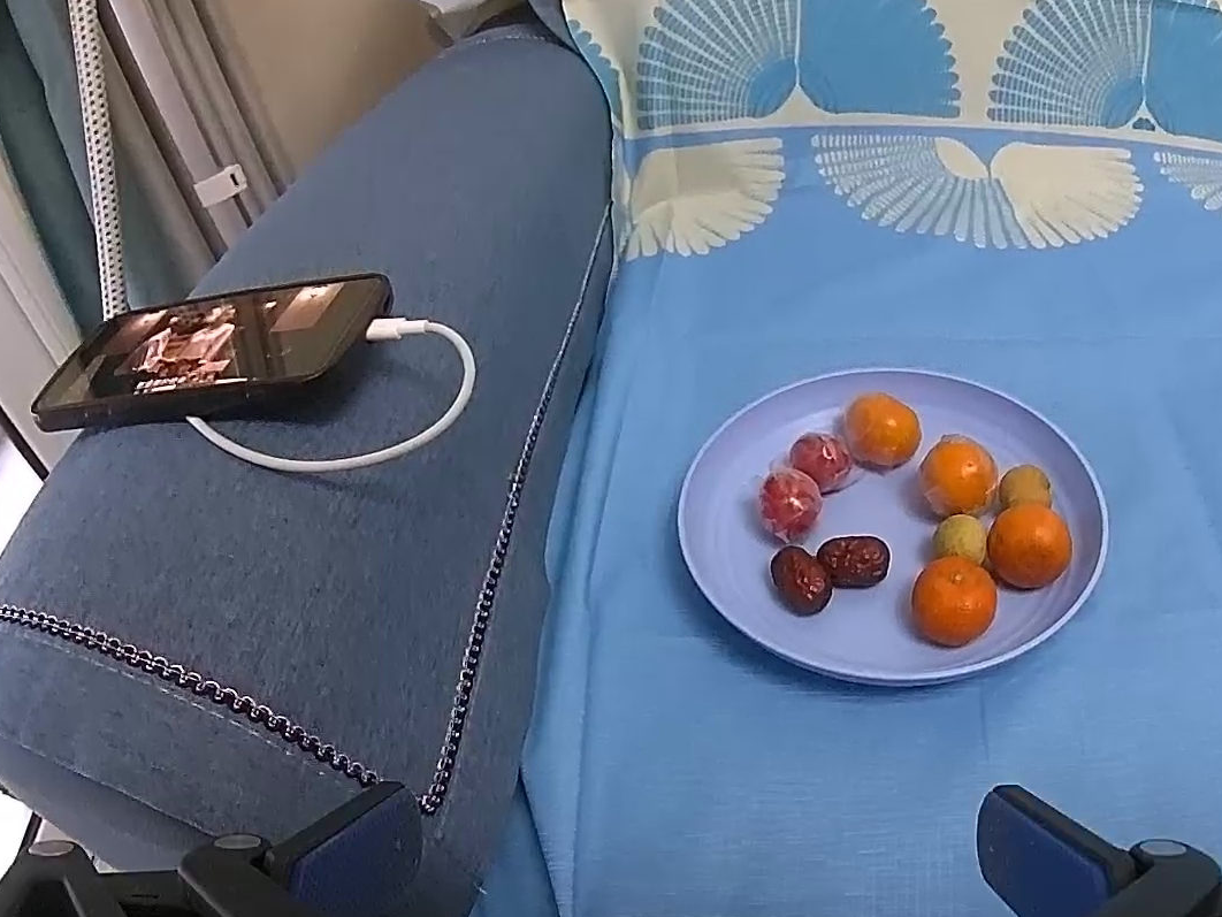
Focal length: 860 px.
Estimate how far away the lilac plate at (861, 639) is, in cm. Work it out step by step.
Physical size ≈ 19.8 cm
Edge pixels: (679, 527), (1106, 527)
Size in the image = 1106 − 679 = 427 px
Distance = focal length × physical size ÷ size in the image = 860 × 19.8 ÷ 427 = 39.9 cm
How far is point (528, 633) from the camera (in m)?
0.37
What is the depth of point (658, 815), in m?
0.32
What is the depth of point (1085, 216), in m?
0.57
